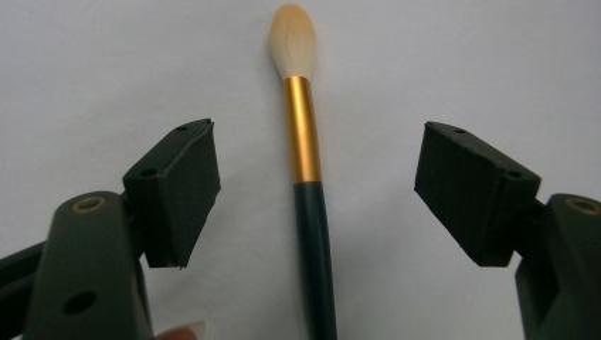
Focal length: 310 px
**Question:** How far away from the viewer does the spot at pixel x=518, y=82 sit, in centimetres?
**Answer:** It's 16.8 cm away.

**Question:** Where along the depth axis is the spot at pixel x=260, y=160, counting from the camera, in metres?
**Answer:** Depth: 0.138 m.

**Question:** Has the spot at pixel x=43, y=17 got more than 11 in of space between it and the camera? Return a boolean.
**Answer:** False

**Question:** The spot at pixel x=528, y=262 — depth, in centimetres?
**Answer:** It's 7.4 cm away.

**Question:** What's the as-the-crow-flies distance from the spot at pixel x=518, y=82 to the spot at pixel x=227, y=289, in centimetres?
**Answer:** ~18.3 cm

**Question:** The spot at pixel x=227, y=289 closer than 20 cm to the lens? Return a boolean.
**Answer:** True

